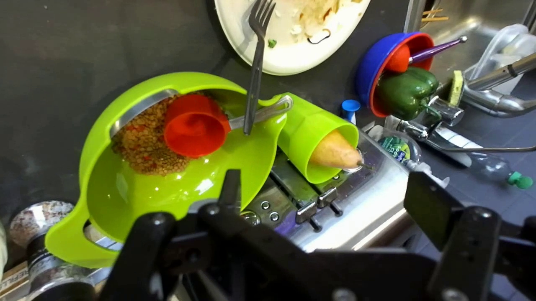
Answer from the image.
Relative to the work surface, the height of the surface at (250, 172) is 7.0 centimeters.
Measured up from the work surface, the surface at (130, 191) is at 3.2 centimeters.
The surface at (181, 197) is 4.6 centimeters above the work surface.
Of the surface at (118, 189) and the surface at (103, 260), the surface at (118, 189) is lower.
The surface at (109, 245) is 7.8 centimeters above the work surface.
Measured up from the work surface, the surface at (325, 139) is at 10.3 centimeters.
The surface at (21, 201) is 0.0 centimeters above the work surface.
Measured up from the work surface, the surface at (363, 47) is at 0.0 centimeters.
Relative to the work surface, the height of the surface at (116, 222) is 7.0 centimeters.
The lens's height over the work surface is 29.4 centimeters.
